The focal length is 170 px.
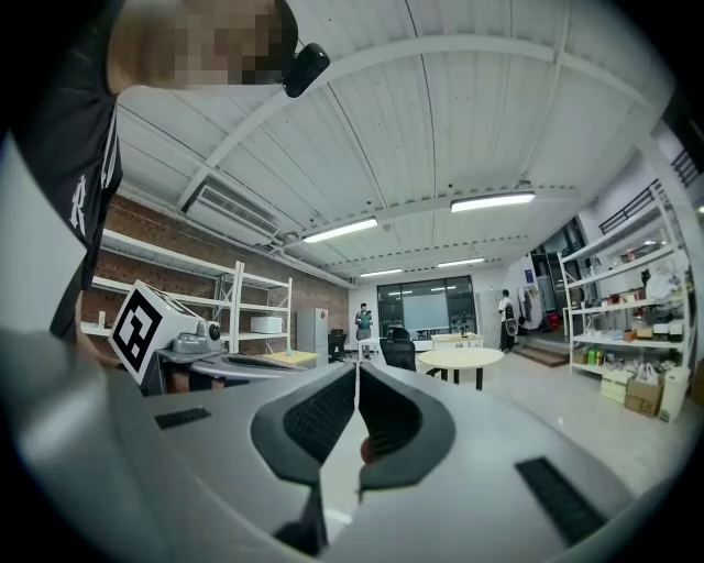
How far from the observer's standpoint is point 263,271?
324.2cm

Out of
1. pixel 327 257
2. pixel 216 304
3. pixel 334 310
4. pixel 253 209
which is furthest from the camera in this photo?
pixel 334 310

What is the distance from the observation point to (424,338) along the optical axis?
5444 mm

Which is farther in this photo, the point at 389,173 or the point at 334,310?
the point at 334,310

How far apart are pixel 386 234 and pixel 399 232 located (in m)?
0.279

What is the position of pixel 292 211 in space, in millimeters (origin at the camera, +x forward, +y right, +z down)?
(2472, -1043, -1135)

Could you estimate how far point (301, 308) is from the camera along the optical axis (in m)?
4.197

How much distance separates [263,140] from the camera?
1.242m

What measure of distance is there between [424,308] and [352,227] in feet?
14.825

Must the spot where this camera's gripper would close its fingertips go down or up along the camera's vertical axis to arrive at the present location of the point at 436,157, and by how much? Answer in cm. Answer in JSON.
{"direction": "up", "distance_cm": 147.4}

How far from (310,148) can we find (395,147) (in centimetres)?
90.1

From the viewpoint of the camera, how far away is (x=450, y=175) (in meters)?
1.751

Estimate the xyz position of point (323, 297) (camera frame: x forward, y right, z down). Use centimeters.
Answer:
(520.3, -103.0, 51.8)

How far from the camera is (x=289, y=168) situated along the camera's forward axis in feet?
5.454

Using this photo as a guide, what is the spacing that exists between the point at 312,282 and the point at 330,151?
3718mm

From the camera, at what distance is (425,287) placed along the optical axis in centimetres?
577.1

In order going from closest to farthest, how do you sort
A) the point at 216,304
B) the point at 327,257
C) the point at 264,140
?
1. the point at 264,140
2. the point at 216,304
3. the point at 327,257

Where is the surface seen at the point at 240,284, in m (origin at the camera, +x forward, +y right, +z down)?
(2.013, -1.602, 0.041)

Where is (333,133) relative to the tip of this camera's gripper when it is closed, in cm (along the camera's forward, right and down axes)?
(118.7, -21.2, -150.3)

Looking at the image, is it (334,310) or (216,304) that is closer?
(216,304)

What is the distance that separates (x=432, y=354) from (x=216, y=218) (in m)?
3.539

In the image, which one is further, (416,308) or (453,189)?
(416,308)

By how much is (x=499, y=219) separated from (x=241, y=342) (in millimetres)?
5421

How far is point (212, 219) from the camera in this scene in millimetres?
1860

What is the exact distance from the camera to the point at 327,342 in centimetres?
397.3

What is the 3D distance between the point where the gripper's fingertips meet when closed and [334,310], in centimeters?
576.1

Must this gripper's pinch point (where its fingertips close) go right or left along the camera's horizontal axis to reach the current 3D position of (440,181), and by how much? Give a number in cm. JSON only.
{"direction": "right", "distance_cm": 114.3}
